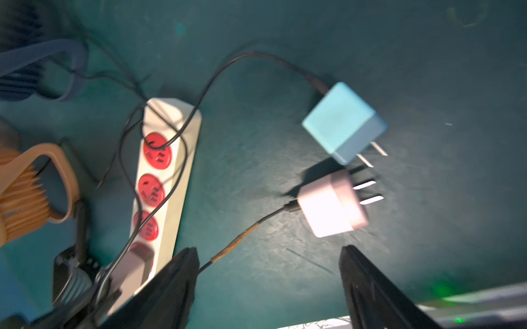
(1) In a top-to-bottom list of what's in the photo, would the pink cube adapter at pixel column 331, row 207 be placed after the light-blue cube adapter at pixel column 342, row 122?
Solution: yes
(2) Sorting by position in the frame with the lowest in the image listed first, which of the pink cube adapter at pixel column 331, row 207 or the light-blue cube adapter at pixel column 342, row 122 comes first?
Solution: the pink cube adapter
